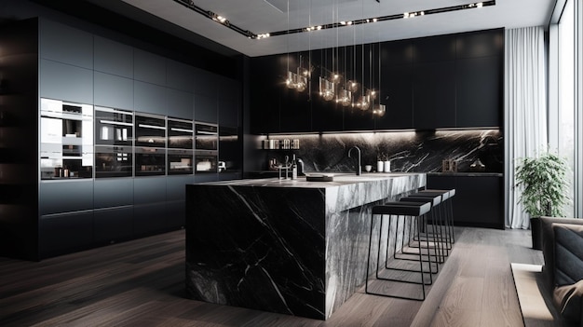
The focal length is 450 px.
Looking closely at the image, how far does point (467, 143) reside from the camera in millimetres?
7480

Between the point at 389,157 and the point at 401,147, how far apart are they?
0.95ft

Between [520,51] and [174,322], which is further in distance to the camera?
[520,51]

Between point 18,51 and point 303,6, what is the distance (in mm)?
3479

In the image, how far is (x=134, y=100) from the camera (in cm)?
607

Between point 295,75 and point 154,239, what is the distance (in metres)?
3.09

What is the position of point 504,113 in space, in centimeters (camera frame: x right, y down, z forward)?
(333, -79, 696)

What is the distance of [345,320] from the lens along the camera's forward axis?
3.06 m

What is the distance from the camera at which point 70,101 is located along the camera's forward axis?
5.14 metres

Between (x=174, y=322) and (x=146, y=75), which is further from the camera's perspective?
(x=146, y=75)

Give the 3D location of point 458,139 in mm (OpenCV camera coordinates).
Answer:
(2830, -410, 7539)

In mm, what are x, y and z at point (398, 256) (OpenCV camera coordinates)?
(1222, 1067, 5102)

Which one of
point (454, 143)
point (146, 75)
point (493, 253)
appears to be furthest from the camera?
point (454, 143)

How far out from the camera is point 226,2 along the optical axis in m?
5.90

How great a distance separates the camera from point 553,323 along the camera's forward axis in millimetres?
2941

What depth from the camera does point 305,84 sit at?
15.9 ft

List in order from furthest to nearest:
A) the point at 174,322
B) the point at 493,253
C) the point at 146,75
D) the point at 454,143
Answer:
the point at 454,143 → the point at 146,75 → the point at 493,253 → the point at 174,322

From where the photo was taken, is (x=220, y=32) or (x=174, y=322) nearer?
(x=174, y=322)

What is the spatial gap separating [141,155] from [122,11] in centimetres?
201

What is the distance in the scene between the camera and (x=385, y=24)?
685cm

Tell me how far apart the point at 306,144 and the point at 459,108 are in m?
2.95

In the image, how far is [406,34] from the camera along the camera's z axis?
24.3 feet

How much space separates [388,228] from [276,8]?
338 cm
